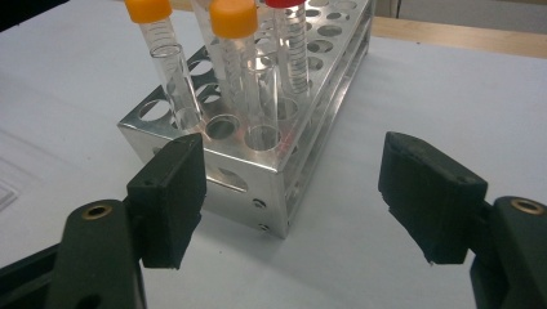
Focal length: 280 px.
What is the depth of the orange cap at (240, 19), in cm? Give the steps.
Physical span ≈ 2.0 cm
Edges: (210, 19), (257, 19)
Span in the image = 257 - 210 = 47 px
Depth = focal length * physical span / span in the image = 280 * 2.0 / 47 = 11.9 cm
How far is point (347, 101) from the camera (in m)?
0.268
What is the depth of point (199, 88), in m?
0.175
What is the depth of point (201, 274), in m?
0.171
